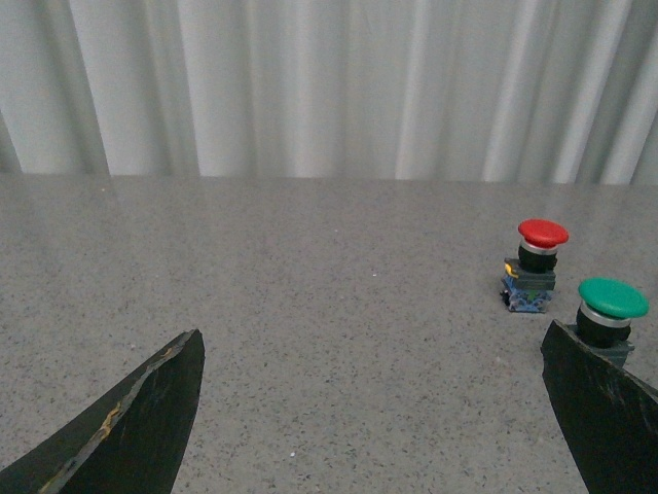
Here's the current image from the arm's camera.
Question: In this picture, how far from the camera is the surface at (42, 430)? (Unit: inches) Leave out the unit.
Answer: 10.1

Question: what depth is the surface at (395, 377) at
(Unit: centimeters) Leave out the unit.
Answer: 29.8

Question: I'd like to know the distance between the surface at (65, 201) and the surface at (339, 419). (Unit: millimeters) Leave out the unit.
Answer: 524

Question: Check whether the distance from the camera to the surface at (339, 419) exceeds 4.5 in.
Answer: Yes.

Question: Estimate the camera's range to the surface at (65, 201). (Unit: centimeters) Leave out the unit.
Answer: 57.6

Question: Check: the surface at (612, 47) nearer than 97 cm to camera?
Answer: Yes.

